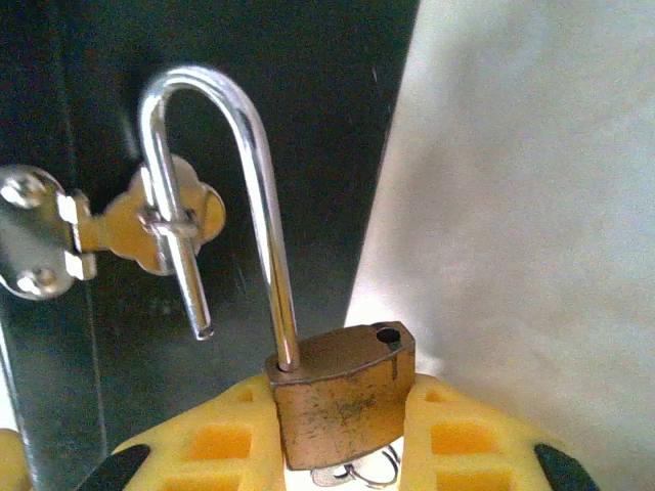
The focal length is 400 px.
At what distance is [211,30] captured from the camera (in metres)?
0.078

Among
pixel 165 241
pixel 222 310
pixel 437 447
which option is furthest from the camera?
pixel 222 310

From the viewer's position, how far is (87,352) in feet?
0.307

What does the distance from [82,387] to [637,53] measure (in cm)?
13.0

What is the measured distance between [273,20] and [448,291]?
0.071 m

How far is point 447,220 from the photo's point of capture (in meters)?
0.094

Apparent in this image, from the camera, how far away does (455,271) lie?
3.70 inches

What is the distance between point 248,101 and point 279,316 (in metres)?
0.042

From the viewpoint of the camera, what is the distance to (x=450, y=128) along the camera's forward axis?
9.0cm

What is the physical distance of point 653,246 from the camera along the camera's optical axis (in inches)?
2.49

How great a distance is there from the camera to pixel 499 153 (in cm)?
8.1

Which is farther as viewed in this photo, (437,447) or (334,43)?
(334,43)

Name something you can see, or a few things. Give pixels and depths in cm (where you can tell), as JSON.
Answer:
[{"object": "silvery key", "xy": [358, 474]}, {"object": "brass padlock", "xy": [343, 393], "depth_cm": 8.0}]

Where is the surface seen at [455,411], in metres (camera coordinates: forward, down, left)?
(0.075, 0.031, -0.024)

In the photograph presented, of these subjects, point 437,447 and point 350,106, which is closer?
point 437,447

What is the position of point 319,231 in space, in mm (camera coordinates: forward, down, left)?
(112, -5, 2)

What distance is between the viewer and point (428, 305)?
4.01 inches

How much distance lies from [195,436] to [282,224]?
5.6 centimetres
